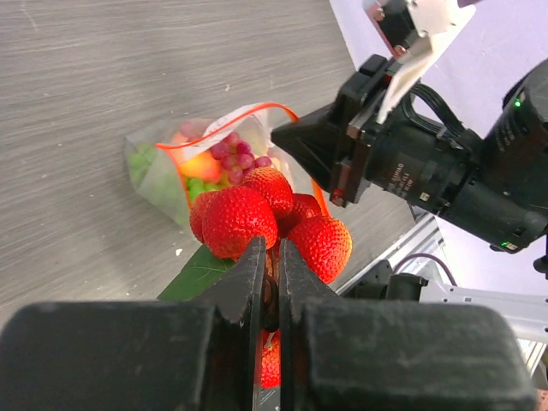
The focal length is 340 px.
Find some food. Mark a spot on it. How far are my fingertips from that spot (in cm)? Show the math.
Where the fingertips would meet: pixel (269, 245), depth ≈ 14.9 cm
Food: pixel (322, 240), depth ≈ 17.1 cm
Ahead = object depth − fingertip depth = 17.1 − 14.9 = 2.2 cm
Right of the fingertips ≈ 2.7 cm
Down from the fingertips ≈ 0.0 cm
Distance = √(ahead² + right² + down²) = √(2.2² + 2.7² + 0.0²) = 3.5 cm
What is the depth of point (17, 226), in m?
0.371
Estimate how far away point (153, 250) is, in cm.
44.8
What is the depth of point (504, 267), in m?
0.733
